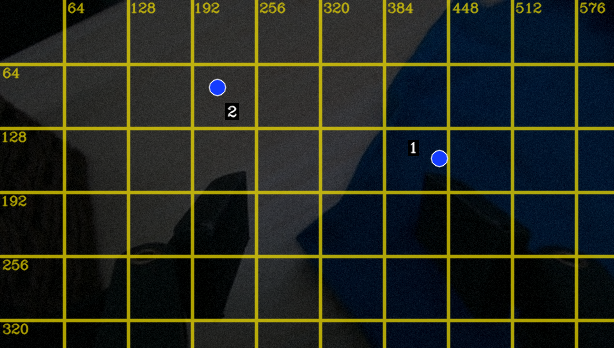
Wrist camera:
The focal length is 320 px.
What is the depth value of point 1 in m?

0.129 m

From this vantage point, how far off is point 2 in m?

0.184 m

